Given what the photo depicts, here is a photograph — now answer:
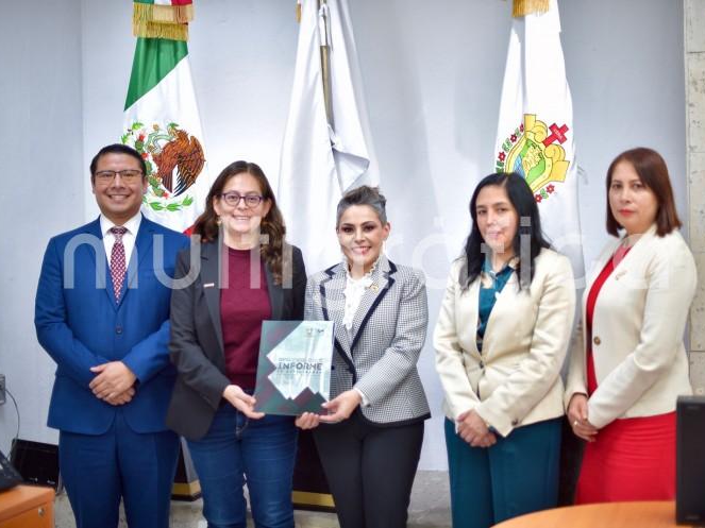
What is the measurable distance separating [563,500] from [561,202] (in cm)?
118

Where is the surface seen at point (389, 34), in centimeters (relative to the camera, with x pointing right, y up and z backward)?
(18, 114, -401)

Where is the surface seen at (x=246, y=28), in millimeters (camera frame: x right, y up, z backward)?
(-551, 1223, -4217)

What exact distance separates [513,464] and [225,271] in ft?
3.76

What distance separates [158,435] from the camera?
290cm

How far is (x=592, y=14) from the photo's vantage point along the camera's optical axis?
371cm

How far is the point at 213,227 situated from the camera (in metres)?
2.87

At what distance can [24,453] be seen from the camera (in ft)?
11.6

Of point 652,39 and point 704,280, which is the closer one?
point 704,280

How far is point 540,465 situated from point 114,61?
3.13 m

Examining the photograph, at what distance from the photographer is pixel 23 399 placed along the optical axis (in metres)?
3.98

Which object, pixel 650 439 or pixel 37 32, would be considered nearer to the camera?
pixel 650 439

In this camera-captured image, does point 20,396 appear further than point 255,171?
Yes

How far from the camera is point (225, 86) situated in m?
4.25

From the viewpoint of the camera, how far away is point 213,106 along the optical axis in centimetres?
427

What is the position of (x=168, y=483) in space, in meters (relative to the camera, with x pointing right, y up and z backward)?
(-0.67, -0.80, -2.95)

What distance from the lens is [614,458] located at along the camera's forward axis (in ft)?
8.09

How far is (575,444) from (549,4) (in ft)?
5.85

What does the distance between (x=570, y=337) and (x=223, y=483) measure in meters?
1.26

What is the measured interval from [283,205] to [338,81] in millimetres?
615

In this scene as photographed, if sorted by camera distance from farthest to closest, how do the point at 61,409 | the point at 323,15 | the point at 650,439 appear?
the point at 323,15 > the point at 61,409 > the point at 650,439

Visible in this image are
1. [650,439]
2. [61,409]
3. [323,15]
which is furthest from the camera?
[323,15]

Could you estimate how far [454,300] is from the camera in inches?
107
